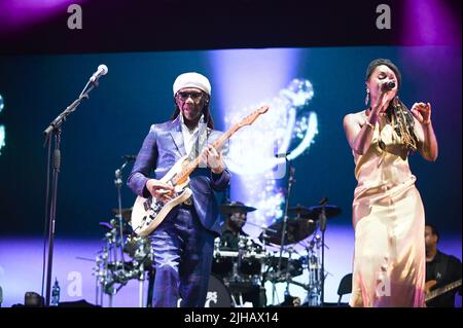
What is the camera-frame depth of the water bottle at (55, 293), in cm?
1514.5
